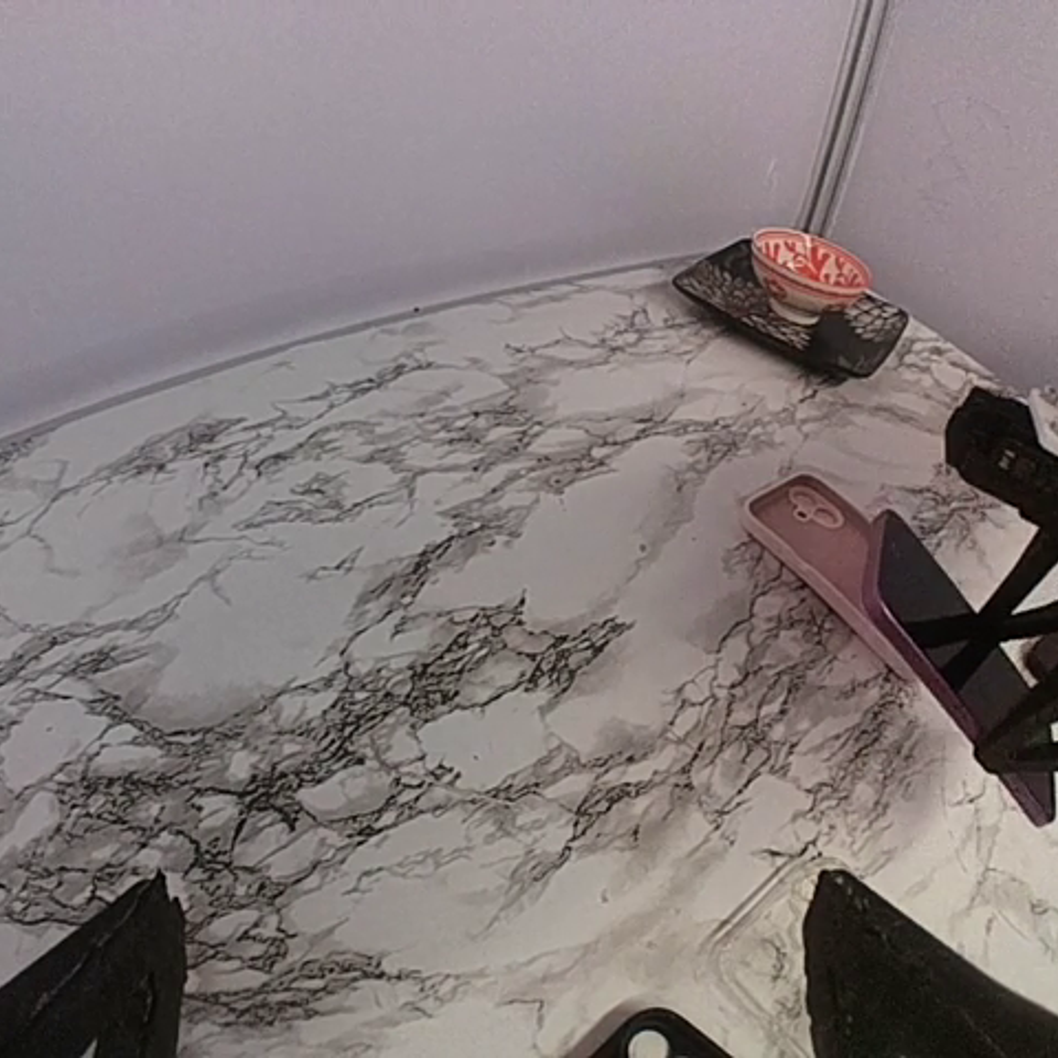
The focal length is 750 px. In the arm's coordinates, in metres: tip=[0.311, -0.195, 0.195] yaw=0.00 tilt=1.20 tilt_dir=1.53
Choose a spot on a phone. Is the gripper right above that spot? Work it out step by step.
Phone: pixel (909, 589)
Going straight down, the gripper lands at: (444, 1050)
Error right in the image ≈ 0.177 m
Error up in the image ≈ 0.145 m
Image right, in the arm's axes = (cos(yaw), sin(yaw)) = (cos(0.00), sin(0.00)) = (1.000, 0.000)
Image up, in the arm's axes = (-sin(yaw), cos(yaw)) = (0.000, 1.000)
Move = error right * image right + error up * image up = 0.177 * (1.000, 0.000) + 0.145 * (0.000, 1.000) = (0.177, 0.145) m
Goal = tip + move = (0.311, -0.195) + (0.177, 0.145) = (0.488, -0.050) m
Length of the move = sqrt(0.177^2 + 0.145^2) = 0.229 m
Lined up (within 0.02 m)? 0.229 >= 0.02, so no
